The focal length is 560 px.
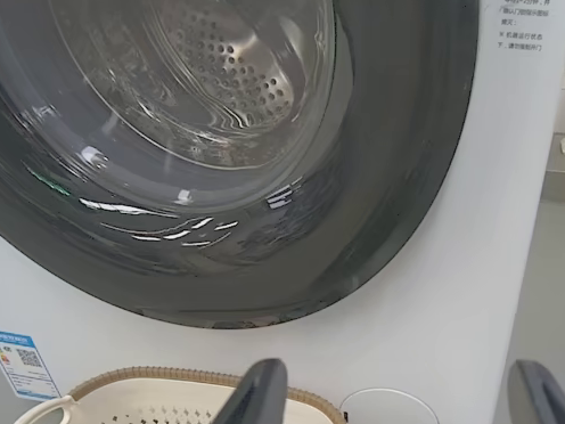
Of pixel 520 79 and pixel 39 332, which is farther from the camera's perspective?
pixel 39 332

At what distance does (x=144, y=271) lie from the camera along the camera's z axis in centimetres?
48.6

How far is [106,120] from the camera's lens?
521mm

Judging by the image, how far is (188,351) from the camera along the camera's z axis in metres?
0.570

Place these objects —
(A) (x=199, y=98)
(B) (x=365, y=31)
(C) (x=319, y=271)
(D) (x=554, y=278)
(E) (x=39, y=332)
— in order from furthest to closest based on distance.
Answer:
(D) (x=554, y=278), (E) (x=39, y=332), (A) (x=199, y=98), (C) (x=319, y=271), (B) (x=365, y=31)

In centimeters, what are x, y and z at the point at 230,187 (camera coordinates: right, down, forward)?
(-4.1, -1.8, 48.2)

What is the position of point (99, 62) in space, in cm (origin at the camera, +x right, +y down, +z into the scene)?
(-14.5, -11.8, 50.3)

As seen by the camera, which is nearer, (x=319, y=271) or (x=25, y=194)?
(x=319, y=271)

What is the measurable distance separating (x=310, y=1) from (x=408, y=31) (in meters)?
0.097

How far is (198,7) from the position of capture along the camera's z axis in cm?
45.5

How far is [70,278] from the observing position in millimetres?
526

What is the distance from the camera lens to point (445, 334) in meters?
0.462

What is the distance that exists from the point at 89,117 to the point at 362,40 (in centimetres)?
27.2

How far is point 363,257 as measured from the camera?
39.7 cm

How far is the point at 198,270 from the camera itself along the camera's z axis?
463 millimetres

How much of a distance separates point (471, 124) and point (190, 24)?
0.745ft

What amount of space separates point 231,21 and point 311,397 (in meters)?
0.318

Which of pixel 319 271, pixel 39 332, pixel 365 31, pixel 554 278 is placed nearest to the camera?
pixel 365 31

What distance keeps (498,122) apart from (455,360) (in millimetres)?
217

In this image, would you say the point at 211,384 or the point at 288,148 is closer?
the point at 288,148

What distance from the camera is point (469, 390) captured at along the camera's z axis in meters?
0.483

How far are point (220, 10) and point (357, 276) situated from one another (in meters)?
0.219

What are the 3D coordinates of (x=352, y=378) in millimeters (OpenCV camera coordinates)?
(64, 158, 521)
